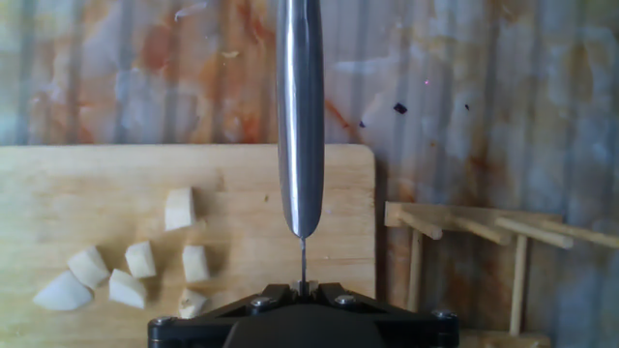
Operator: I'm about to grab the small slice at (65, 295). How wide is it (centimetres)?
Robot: 3.2 cm
